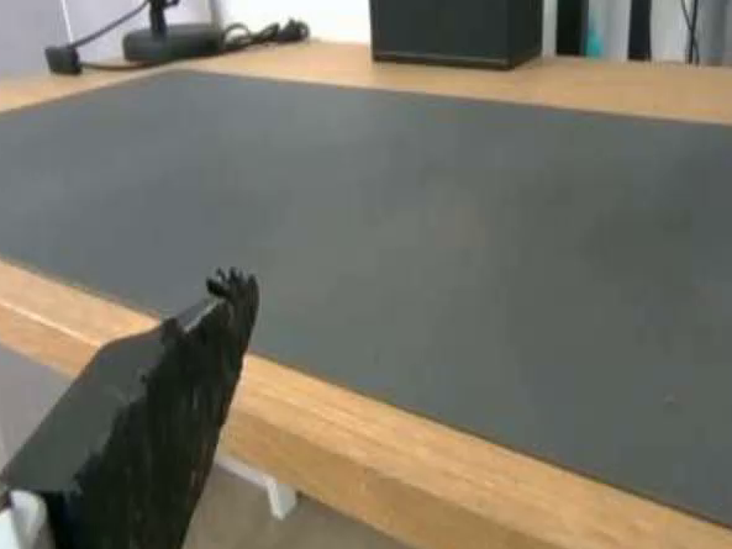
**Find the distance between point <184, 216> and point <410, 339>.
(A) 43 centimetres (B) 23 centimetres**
(B)

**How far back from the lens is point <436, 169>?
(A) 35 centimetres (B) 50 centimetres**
(B)

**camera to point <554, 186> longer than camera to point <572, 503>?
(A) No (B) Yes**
(B)

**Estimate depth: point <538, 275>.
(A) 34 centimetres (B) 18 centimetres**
(A)

